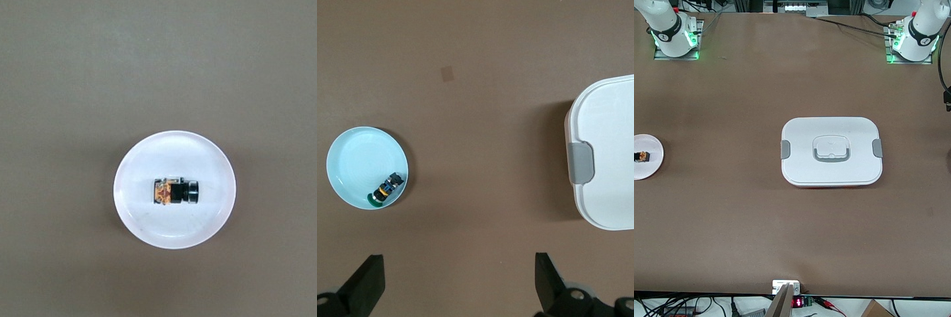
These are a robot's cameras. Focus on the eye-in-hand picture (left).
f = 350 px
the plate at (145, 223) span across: 18.6 cm
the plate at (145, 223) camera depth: 56.0 cm
